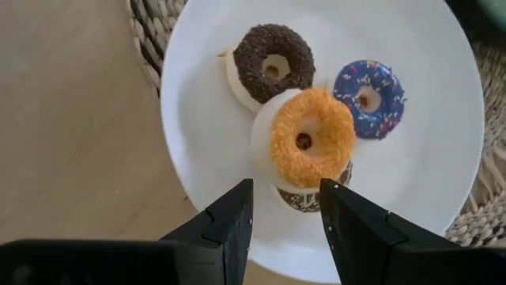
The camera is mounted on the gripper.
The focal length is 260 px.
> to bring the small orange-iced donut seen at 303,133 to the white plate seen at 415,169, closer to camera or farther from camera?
farther
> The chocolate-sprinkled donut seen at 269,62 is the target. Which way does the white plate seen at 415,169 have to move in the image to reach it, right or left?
left
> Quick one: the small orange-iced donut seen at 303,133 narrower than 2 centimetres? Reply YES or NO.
NO
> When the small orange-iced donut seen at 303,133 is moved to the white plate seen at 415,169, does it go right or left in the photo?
right
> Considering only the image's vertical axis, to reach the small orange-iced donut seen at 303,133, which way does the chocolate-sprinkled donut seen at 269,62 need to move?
down
